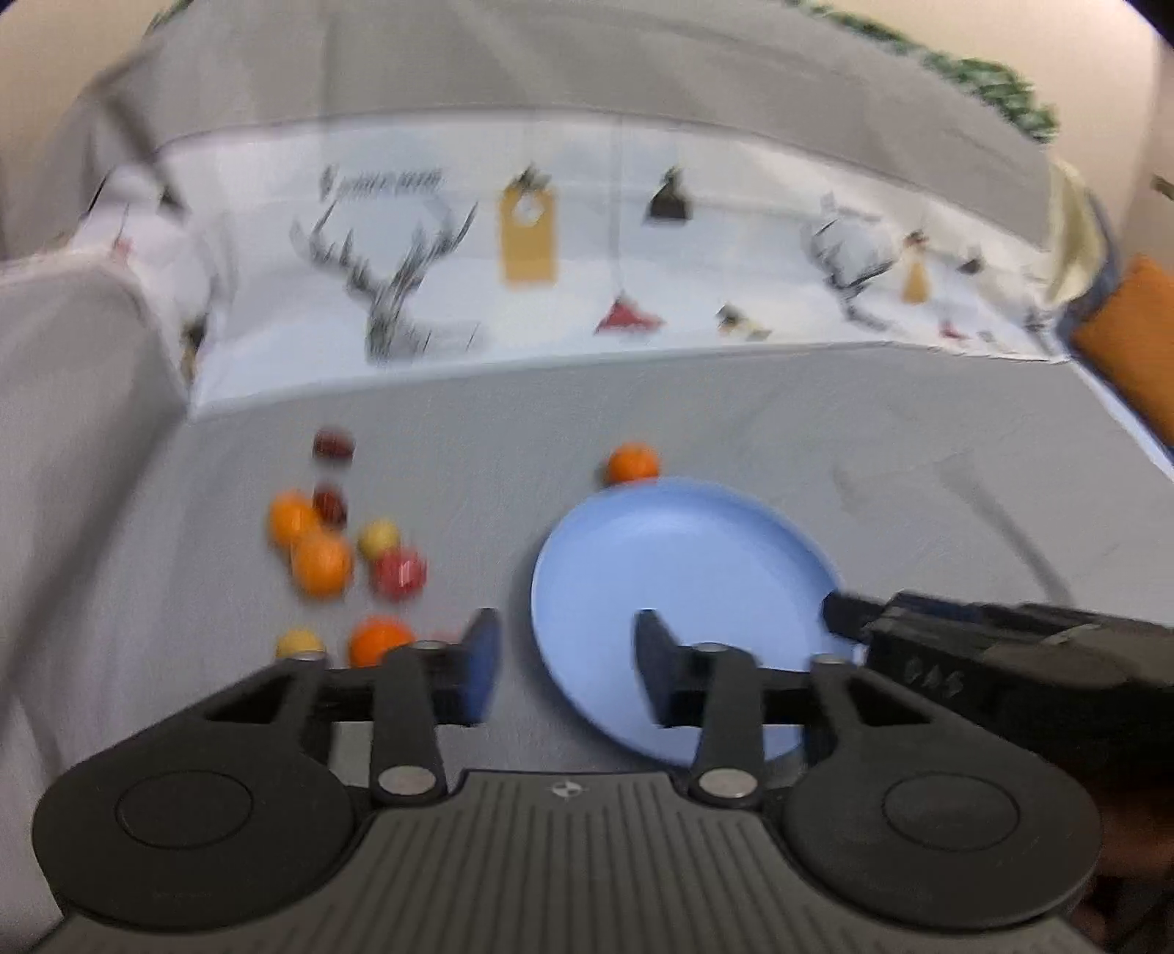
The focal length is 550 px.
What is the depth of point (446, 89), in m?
0.442
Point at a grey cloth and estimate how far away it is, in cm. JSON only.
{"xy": [756, 67], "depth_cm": 49.4}
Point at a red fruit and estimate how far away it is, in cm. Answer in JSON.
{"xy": [401, 571], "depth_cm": 30.2}
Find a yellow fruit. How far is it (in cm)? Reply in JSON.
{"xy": [381, 534], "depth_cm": 32.0}
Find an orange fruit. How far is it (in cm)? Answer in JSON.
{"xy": [385, 627], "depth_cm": 26.9}
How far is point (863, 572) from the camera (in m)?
0.363
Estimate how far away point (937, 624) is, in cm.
14.8
